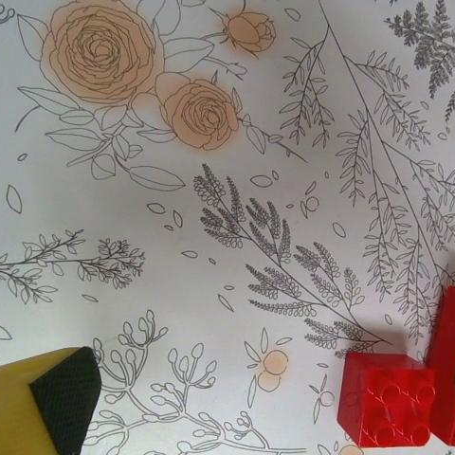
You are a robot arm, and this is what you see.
gripper-frame offset to the red lego @ (387, 395)?
=> right: 4.4 cm / down: 5.1 cm / forward: 3.2 cm
